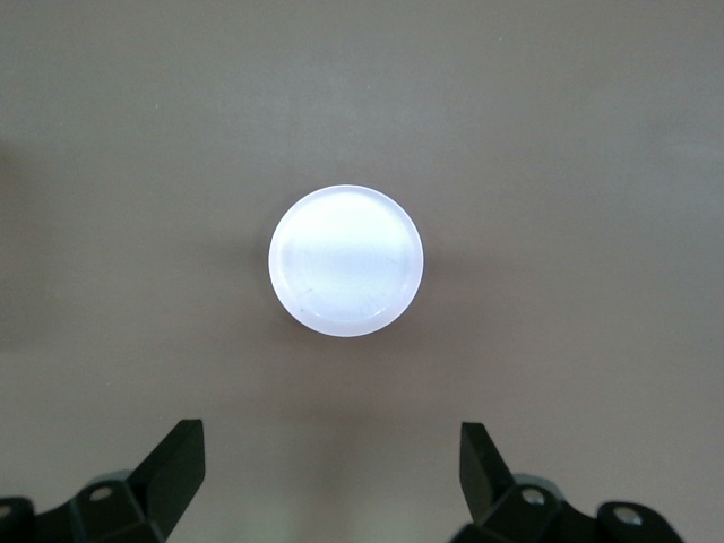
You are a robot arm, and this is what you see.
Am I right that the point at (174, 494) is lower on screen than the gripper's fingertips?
Yes.
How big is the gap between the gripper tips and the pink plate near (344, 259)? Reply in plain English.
Distance from the claw tips to the pink plate near (344, 259) is estimated at 38.3 centimeters.
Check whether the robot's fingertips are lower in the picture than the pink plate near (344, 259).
Yes.
